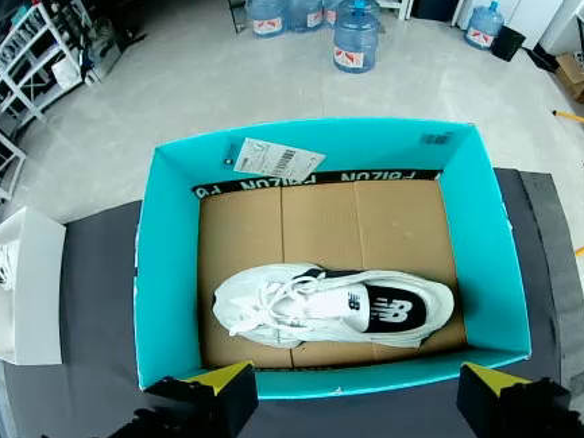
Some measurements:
Q: Which is at less depth: the spot at (439, 285) or the spot at (240, 38)?
A: the spot at (439, 285)
